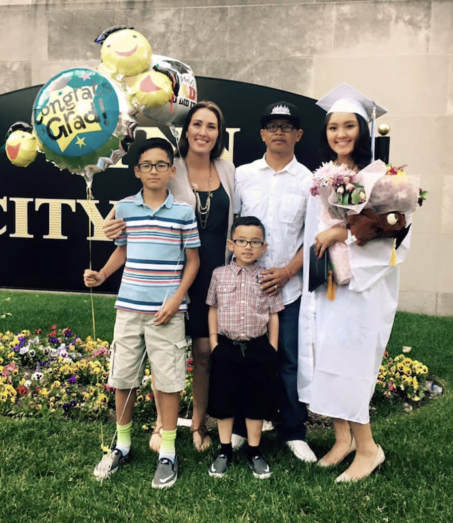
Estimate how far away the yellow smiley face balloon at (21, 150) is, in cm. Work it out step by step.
Opposite edges: (21, 130), (21, 167)
True size ≈ 20.0 cm
Size in pixels = 167 − 130 = 37 px
Focal length ≈ 530 px
Depth = focal length × true size ÷ size in pixels = 530 × 20.0 ÷ 37 = 286.5 cm
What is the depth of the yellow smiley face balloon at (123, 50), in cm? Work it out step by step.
Opposite edges: (100, 53), (152, 53)
True size ≈ 26.0 cm
Size in pixels = 152 − 100 = 52 px
Depth = focal length × true size ÷ size in pixels = 530 × 26.0 ÷ 52 = 265.0 cm
